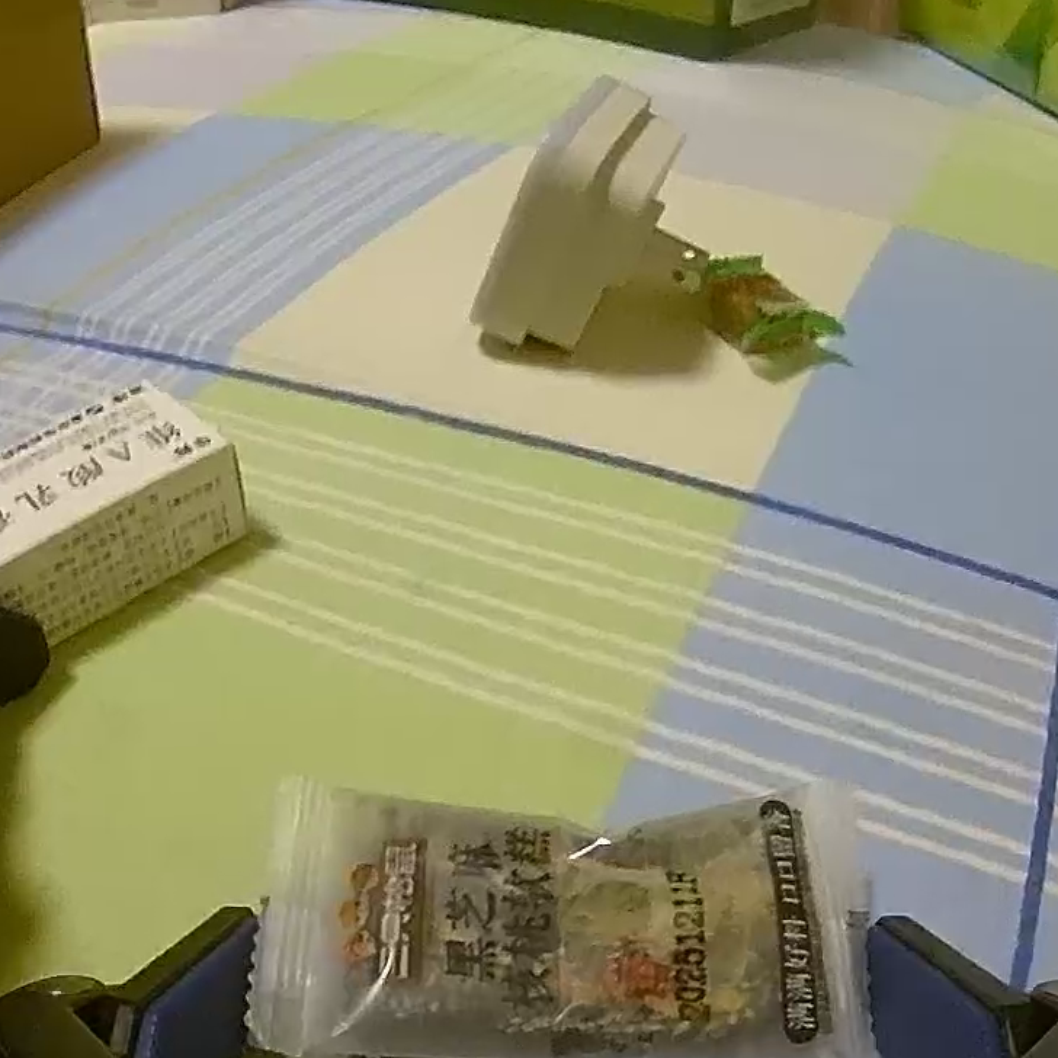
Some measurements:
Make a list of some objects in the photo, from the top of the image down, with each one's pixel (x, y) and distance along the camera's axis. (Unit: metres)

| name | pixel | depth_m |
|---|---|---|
| white plastic device | [586, 212] | 0.236 |
| green wrapped candy | [750, 308] | 0.275 |

